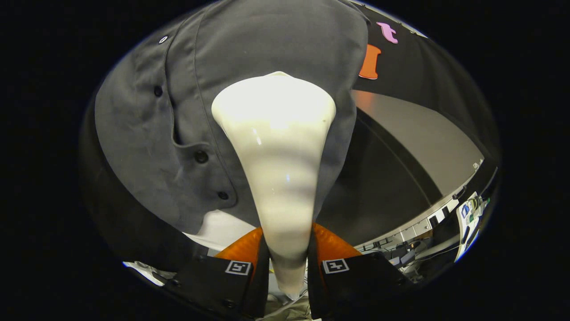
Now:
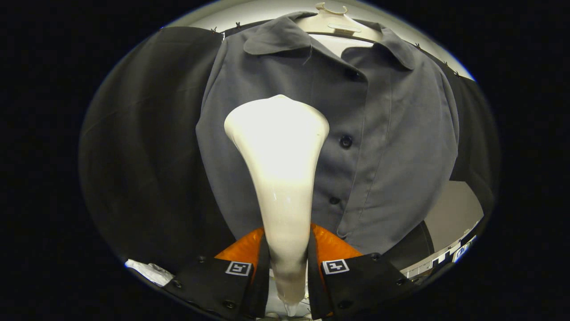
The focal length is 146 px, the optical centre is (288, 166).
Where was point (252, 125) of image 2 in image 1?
moved
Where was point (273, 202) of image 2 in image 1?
moved
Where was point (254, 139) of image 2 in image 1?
moved
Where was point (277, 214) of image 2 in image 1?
moved
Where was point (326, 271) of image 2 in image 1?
on the gripper
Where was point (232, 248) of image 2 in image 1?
on the gripper
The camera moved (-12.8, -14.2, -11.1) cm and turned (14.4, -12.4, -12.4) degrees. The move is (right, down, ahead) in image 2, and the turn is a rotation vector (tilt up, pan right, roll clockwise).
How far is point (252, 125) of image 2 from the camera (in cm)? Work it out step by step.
Match in image 1: it moved, so can't triangulate
Depth by eye ~ 10.6 cm
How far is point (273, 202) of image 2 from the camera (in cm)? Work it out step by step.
Match in image 1: it moved, so can't triangulate
Depth by eye ~ 10.5 cm
